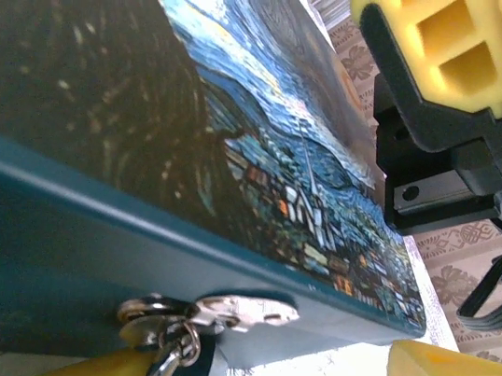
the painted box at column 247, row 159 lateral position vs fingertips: 0.005 m left
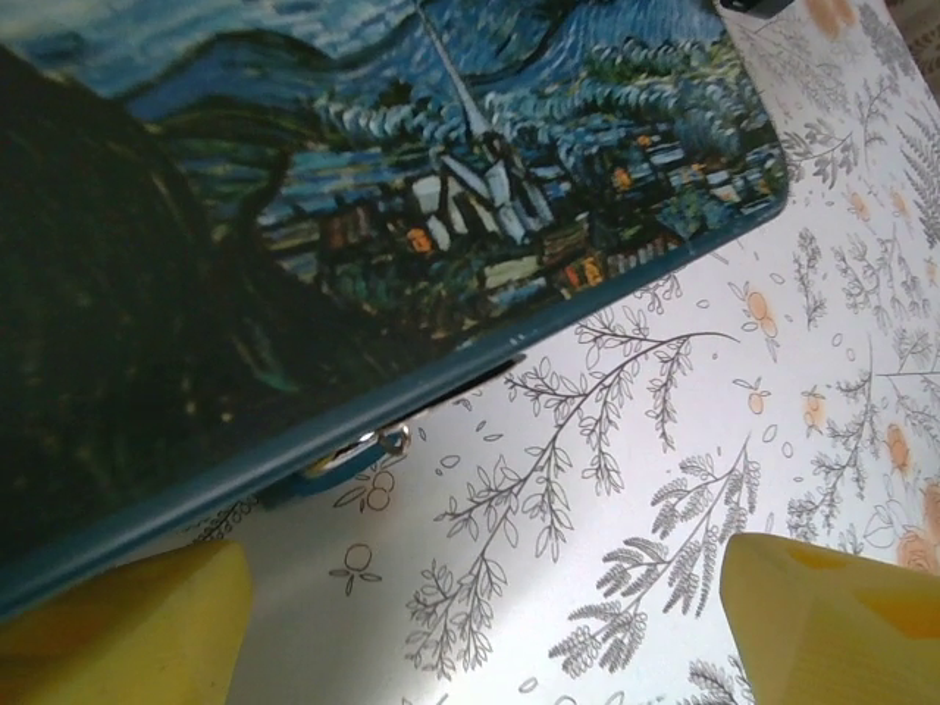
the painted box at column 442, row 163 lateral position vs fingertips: 0.005 m left
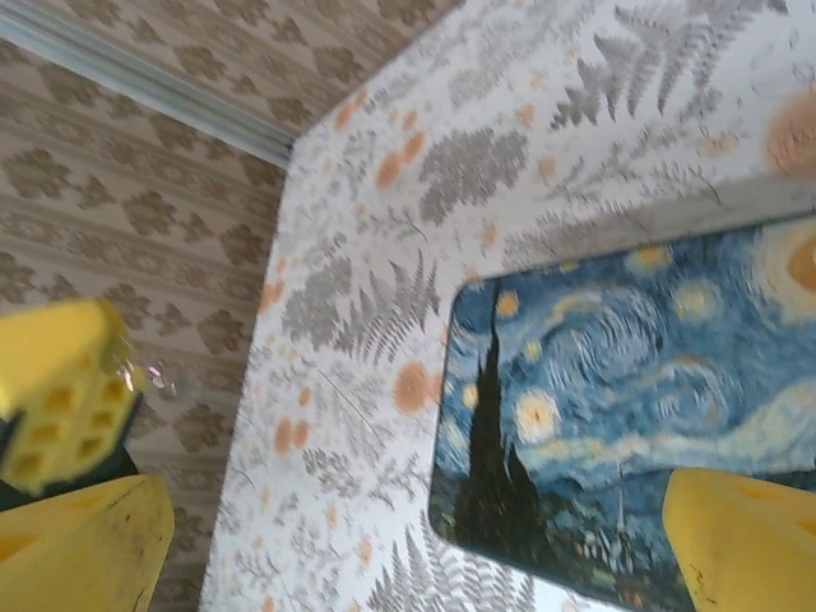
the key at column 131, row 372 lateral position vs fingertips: 0.099 m left
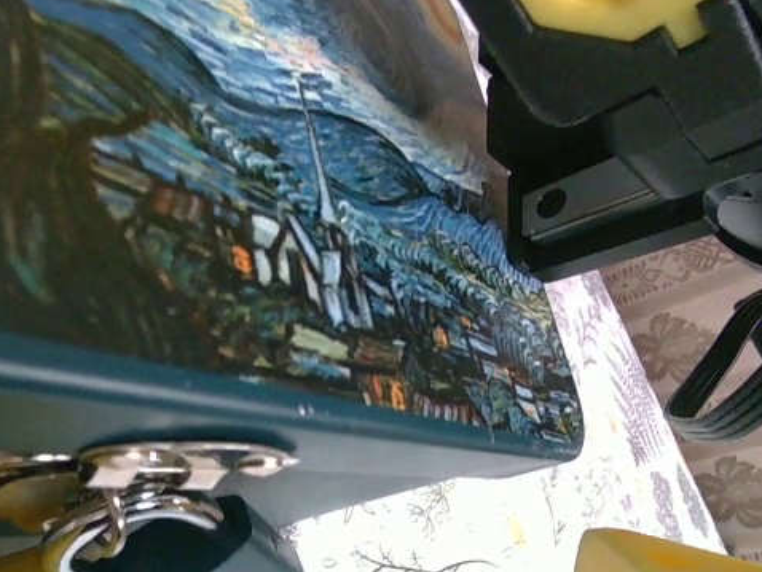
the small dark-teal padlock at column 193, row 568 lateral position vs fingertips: 0.020 m left
